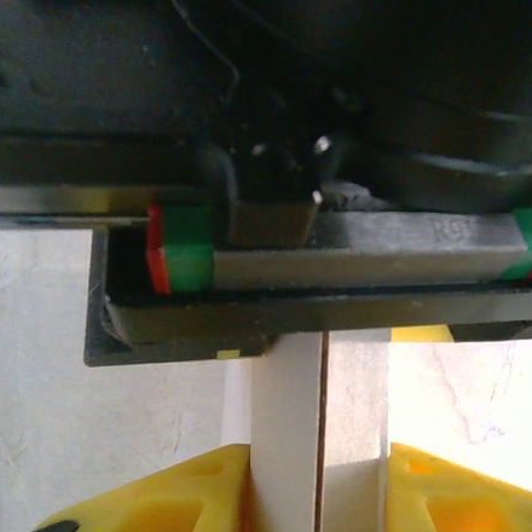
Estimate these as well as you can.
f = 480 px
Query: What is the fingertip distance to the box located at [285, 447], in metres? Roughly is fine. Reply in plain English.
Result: The distance separating the box located at [285, 447] from the fingertips is 0.02 metres.
